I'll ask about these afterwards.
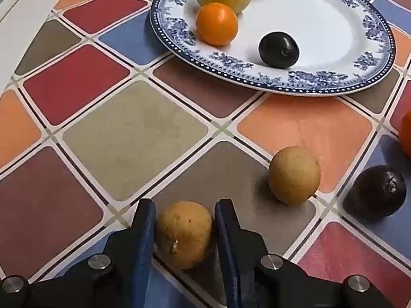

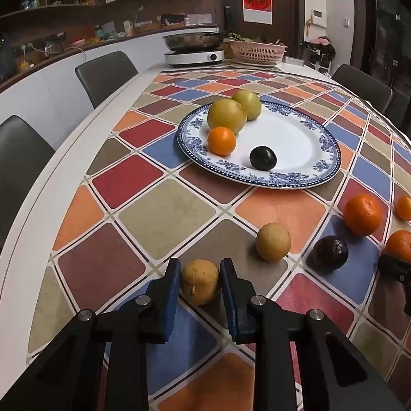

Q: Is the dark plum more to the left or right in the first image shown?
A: right
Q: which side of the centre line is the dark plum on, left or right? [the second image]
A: right
